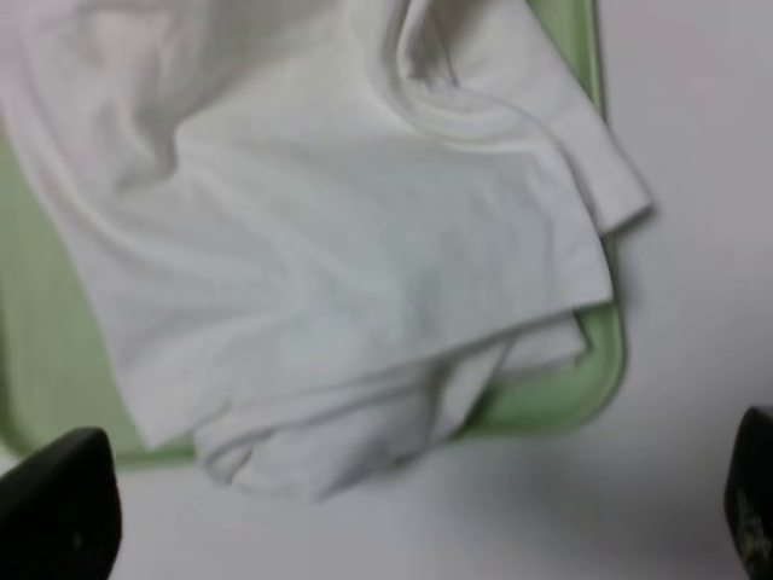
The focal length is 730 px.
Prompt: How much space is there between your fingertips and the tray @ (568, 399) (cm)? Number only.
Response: 18.3

